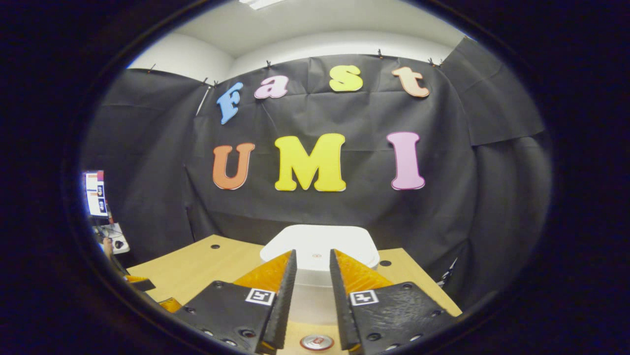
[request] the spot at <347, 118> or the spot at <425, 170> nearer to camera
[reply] the spot at <425, 170>
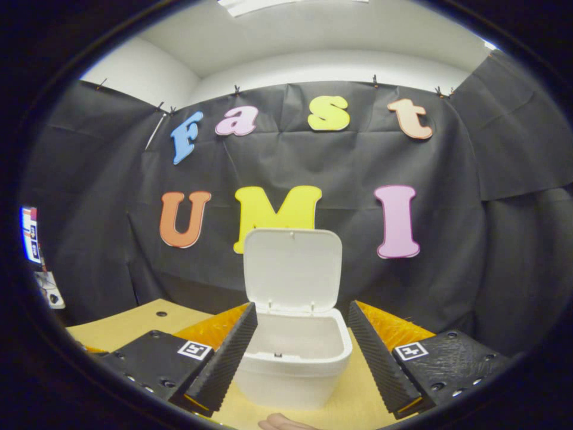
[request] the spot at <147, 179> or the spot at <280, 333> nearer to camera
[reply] the spot at <280, 333>
